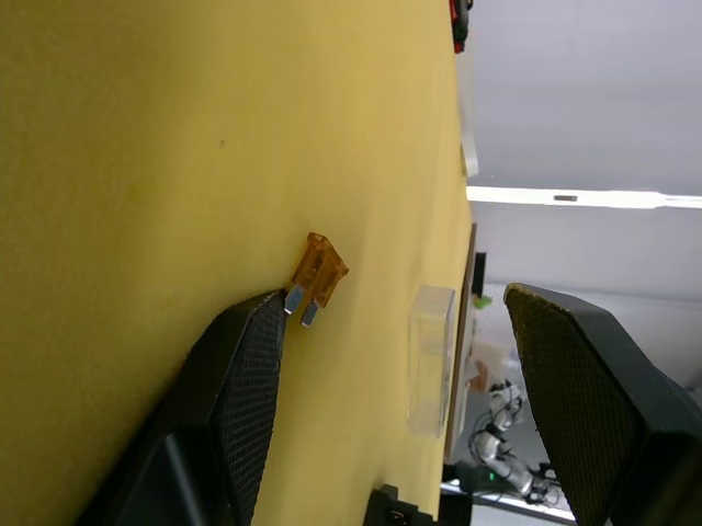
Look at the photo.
Q: Give the depth of the spot at pixel (200,378) relative to the camera. [m]
A: 0.060 m.
Q: Tell me the distance from the viewpoint to the spot at pixel (263,404). [m]
A: It's roughly 0.074 m from the lens.
Q: camera to the spot at pixel (101,353) distance pls
[m]
A: 0.061 m, roughly.
